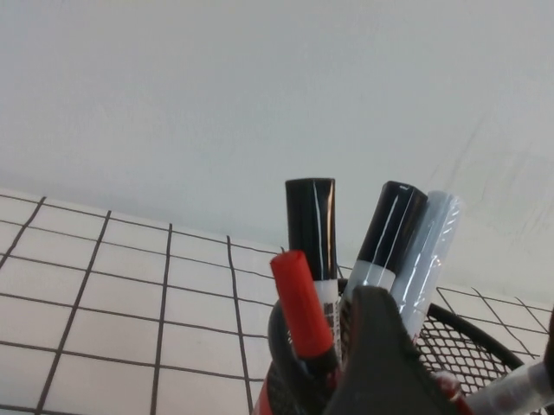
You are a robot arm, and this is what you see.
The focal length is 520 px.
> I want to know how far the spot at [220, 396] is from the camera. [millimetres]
approximately 273 millimetres
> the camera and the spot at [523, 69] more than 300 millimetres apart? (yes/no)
yes
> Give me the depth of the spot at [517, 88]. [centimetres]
approximately 43.4 centimetres
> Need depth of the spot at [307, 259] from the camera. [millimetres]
approximately 160 millimetres
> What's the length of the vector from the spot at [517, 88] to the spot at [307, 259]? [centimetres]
approximately 35.4 centimetres
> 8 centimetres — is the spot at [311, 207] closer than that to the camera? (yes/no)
no
